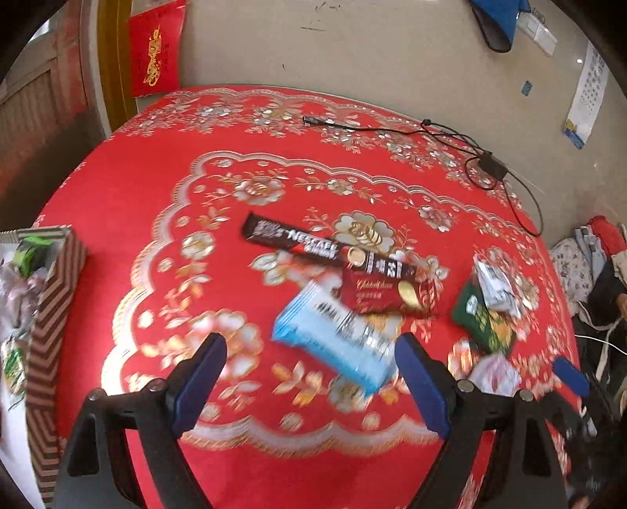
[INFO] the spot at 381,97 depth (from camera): 43.2 centimeters
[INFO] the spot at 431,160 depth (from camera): 33.7 centimeters
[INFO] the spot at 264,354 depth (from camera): 14.3 centimeters
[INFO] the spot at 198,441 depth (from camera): 10.5 centimeters
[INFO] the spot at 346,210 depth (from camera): 22.5 centimeters
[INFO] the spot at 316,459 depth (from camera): 11.2 centimeters
